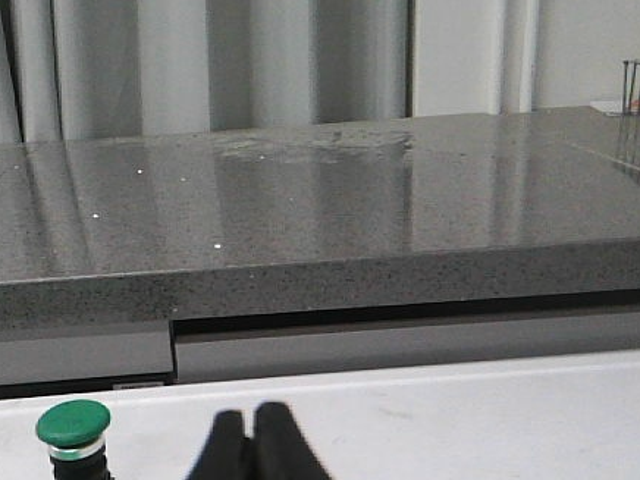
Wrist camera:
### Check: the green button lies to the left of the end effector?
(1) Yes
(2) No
1

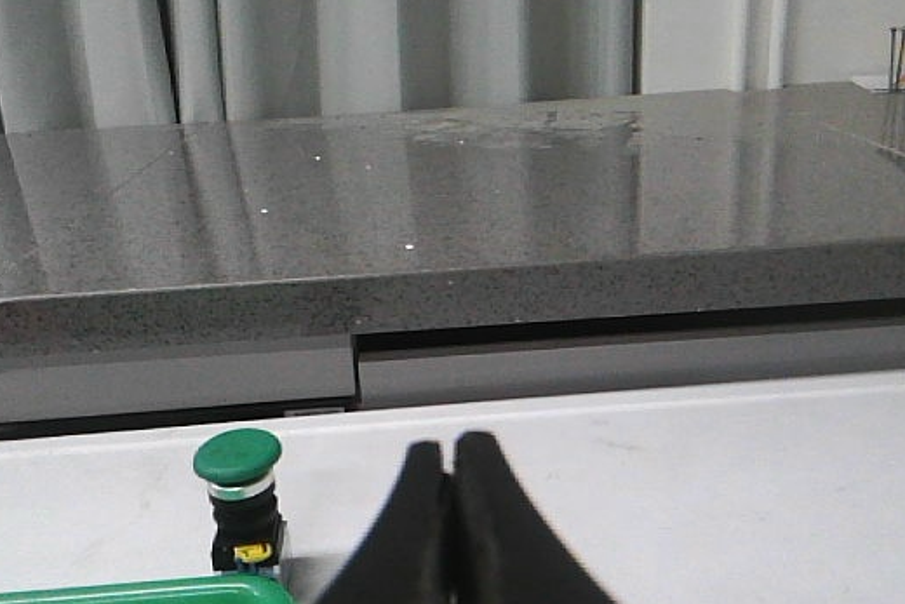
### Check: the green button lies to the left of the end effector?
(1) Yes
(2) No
1

